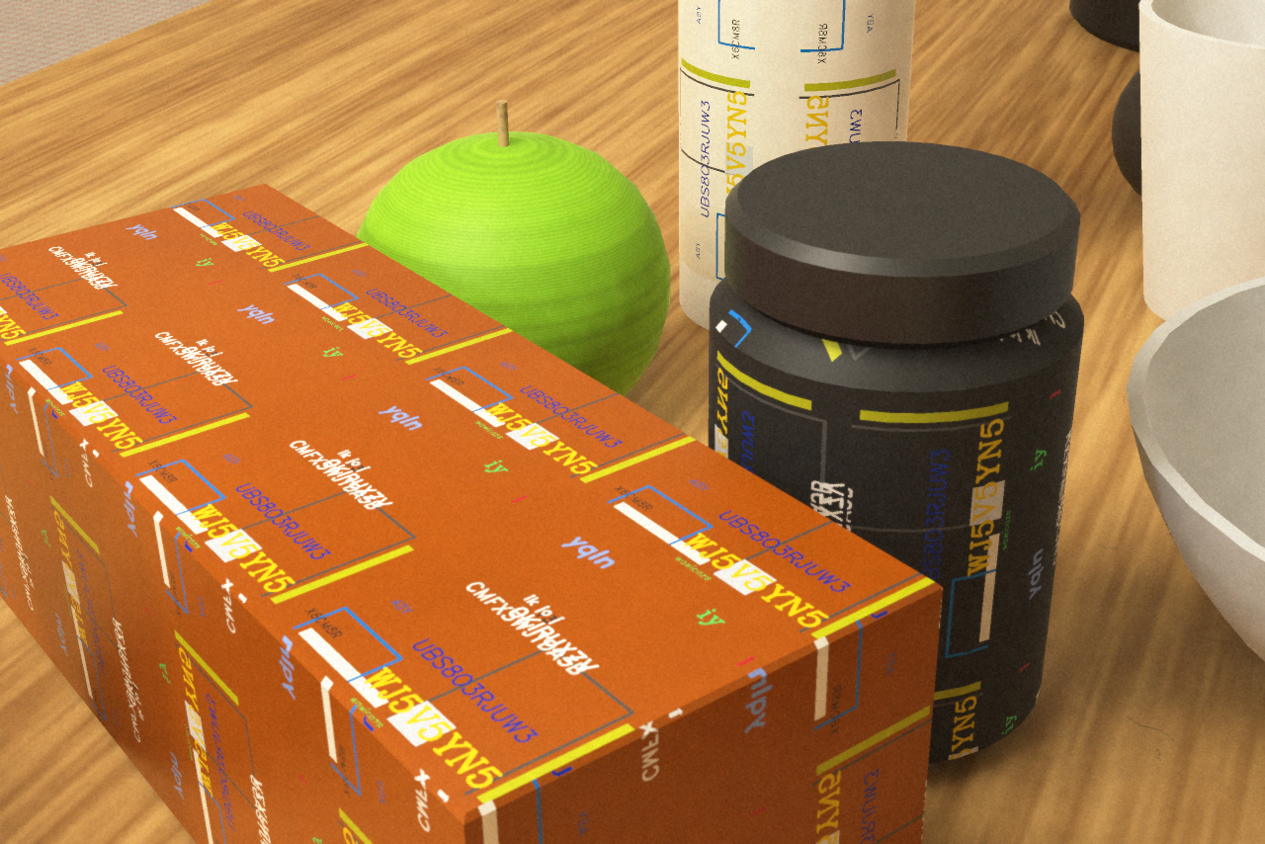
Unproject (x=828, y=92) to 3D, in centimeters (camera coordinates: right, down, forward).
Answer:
(4.8, -8.1, 42.7)

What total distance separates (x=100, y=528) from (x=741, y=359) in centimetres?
10.7

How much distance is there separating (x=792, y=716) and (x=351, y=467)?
0.268 ft

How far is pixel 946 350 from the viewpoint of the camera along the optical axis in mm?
266

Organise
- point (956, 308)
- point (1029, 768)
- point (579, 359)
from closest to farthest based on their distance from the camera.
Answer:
point (956, 308) < point (1029, 768) < point (579, 359)

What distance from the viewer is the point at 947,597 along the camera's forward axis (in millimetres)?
283

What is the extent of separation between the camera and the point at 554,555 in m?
0.243

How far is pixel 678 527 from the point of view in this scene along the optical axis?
0.249 m

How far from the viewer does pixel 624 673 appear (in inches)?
8.60

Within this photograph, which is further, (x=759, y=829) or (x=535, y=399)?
(x=535, y=399)

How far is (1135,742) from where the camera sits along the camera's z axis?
31.3cm

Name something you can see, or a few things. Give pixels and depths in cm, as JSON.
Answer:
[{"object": "jar", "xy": [913, 384], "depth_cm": 26.4}]

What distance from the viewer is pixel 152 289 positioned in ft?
1.073

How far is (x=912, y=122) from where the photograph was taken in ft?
2.033

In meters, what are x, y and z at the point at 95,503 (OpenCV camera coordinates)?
(-0.086, 0.013, 0.279)

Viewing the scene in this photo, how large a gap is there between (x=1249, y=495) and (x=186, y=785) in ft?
0.702

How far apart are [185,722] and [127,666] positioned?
0.94 inches

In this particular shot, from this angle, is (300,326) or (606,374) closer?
(300,326)
